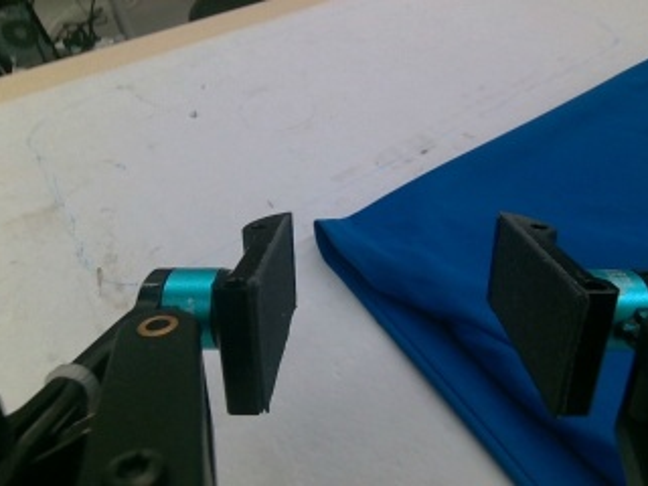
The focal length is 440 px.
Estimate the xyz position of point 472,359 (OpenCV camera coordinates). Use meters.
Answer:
(0.059, 0.046, 0.171)

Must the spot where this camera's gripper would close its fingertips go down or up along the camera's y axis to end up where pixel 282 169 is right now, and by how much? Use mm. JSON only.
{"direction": "up", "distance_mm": 44}

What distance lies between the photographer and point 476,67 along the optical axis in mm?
313

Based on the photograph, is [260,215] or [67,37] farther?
[67,37]

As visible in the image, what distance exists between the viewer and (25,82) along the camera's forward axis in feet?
1.080

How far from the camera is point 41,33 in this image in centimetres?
132.9

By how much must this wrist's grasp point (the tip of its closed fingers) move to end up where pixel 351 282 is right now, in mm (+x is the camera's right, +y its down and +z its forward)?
(-5, 16, 88)

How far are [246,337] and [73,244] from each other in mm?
184

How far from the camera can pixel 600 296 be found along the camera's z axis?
0.070 m

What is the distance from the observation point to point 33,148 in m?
0.277

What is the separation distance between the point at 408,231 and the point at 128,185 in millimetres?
156

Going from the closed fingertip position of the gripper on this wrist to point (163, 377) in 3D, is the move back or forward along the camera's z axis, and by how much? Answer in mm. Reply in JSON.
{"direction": "back", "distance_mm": 49}

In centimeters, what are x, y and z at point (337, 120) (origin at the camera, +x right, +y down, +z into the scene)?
(0.9, -7.8, 28.0)

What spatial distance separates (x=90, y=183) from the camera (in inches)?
10.03

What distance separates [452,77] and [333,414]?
246mm

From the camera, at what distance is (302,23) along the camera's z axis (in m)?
0.370

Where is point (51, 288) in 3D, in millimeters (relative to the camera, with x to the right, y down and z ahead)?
(-124, 21, 209)

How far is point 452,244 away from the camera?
20.6 cm

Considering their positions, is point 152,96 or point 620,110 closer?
point 620,110

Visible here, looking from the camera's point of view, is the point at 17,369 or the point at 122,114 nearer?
the point at 17,369

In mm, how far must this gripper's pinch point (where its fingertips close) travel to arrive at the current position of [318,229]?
102

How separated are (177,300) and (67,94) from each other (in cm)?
29.9

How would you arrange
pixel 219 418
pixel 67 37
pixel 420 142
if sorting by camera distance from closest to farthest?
pixel 219 418, pixel 420 142, pixel 67 37

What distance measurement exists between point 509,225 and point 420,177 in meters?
0.140

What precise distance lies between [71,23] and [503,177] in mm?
1960

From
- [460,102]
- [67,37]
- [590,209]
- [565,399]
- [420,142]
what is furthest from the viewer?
[67,37]

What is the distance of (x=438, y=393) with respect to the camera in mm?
166
